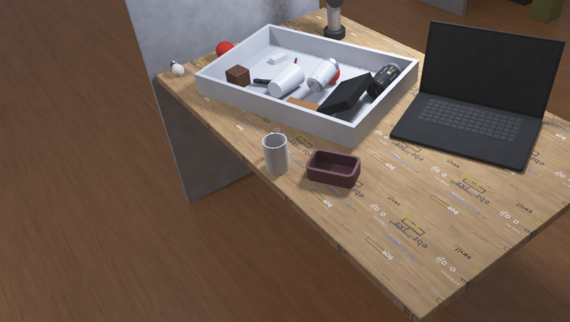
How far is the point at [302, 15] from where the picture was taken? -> It's about 2.16 metres away.
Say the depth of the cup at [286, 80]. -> It's about 1.61 metres away.
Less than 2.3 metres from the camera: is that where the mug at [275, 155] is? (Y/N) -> Y
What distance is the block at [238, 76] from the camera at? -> 1.61 metres.
